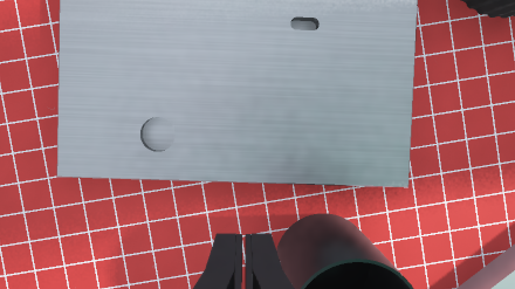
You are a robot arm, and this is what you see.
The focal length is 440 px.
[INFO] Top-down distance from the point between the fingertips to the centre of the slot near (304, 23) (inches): 3 inches
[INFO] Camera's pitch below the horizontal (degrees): 84 degrees
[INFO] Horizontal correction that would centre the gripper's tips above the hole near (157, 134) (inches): 2 inches
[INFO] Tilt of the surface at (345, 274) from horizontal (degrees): 0 degrees
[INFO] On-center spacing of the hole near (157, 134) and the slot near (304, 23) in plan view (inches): 3 inches
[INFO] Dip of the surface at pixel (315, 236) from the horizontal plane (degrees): 90 degrees
